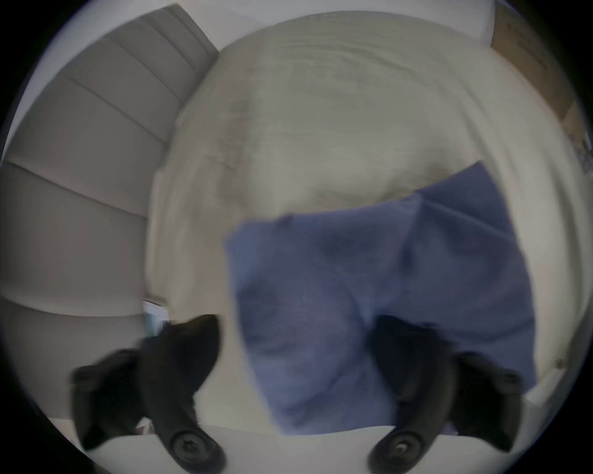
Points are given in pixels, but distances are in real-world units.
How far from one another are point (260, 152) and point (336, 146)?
83mm

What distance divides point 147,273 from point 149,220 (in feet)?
0.30

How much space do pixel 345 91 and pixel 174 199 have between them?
27.8 cm

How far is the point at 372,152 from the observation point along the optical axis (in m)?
0.14

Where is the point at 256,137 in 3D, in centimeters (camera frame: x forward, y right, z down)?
(18.4, -4.8, -11.9)

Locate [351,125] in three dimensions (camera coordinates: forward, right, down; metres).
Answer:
(0.149, 0.056, -0.114)

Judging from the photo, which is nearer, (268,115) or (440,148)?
(440,148)

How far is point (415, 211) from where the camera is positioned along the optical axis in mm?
113

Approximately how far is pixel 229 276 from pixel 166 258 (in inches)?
5.14

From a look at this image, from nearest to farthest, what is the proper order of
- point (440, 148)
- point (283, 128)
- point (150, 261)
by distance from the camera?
point (440, 148)
point (283, 128)
point (150, 261)

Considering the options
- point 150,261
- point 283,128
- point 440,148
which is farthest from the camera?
point 150,261

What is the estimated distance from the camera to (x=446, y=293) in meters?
0.10

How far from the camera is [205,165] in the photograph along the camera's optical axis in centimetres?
20.6

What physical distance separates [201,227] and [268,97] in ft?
0.66

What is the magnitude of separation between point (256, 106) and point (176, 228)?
0.21 meters

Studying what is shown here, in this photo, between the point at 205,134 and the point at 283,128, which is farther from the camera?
the point at 205,134

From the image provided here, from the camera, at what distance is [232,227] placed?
0.560 feet

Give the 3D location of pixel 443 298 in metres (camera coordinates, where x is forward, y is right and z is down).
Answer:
(0.095, 0.108, 0.045)

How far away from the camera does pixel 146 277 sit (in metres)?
0.21

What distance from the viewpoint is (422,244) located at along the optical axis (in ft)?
0.35

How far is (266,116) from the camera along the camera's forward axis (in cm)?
18.7

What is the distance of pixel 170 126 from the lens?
269 millimetres
